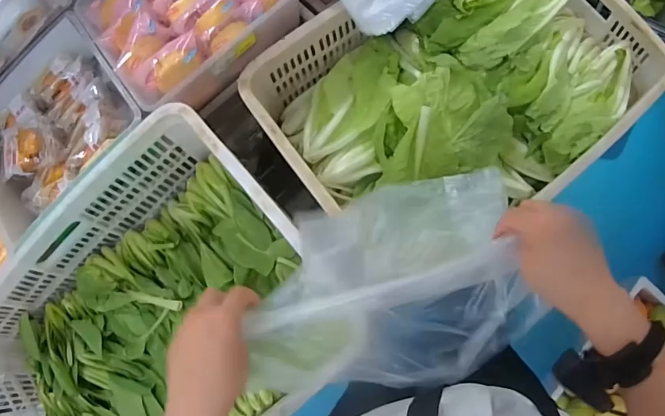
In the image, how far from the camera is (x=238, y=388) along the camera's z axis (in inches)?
15.73

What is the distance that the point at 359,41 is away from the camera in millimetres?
809

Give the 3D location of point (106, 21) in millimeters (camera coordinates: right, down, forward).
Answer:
(-378, -309, 708)

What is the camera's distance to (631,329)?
13.62 inches

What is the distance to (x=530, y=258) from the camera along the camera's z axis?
40.0 cm

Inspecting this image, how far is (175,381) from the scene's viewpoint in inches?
15.06

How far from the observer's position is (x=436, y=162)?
731 millimetres

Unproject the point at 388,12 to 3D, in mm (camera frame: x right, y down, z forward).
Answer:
(84, -297, 700)

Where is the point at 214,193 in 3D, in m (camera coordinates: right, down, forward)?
(-0.189, -0.023, 0.768)

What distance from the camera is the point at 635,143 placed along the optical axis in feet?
4.616

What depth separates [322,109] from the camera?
781 mm

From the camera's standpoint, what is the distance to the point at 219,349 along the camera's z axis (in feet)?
1.286

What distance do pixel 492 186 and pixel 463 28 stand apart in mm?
331

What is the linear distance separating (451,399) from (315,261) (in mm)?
207
